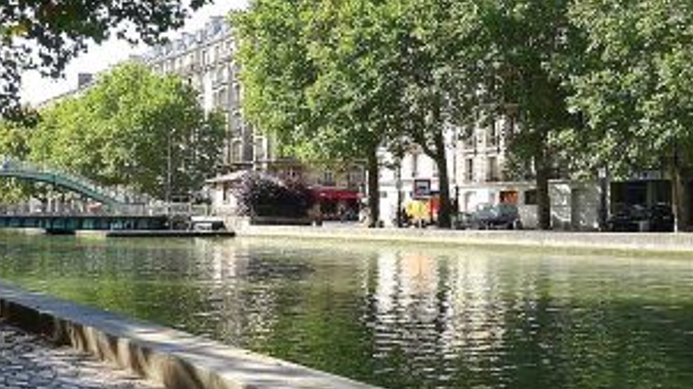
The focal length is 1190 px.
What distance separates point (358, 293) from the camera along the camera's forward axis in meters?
24.3

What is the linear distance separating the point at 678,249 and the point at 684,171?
24865 millimetres

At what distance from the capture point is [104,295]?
24.4m

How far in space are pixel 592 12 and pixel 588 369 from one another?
3997 centimetres

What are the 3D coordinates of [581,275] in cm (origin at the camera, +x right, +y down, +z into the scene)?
(579, 198, 3033)

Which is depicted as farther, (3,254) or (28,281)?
(3,254)

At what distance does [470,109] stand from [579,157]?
6.78m

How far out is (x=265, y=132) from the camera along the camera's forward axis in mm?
70811

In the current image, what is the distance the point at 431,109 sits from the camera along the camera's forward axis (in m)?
58.1

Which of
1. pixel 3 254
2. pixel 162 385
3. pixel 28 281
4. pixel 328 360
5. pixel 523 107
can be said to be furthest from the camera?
pixel 523 107

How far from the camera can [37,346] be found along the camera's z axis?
12661 mm

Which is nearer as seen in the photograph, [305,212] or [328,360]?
[328,360]

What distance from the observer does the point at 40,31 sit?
680 inches

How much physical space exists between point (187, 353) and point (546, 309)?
469 inches

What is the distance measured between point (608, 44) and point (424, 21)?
401 inches

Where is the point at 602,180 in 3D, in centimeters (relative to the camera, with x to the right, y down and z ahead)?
(1280, -73, 6140)

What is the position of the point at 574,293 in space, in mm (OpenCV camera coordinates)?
(4484, 1942, 24222)

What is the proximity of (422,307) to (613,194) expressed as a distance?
168 feet

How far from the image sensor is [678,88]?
47.3m

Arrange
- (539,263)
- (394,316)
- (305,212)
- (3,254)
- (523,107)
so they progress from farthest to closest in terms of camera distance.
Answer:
(305,212) → (523,107) → (3,254) → (539,263) → (394,316)

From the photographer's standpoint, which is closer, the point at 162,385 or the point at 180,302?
the point at 162,385

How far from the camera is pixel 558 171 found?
6206cm

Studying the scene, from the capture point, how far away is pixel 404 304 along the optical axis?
70.7 ft
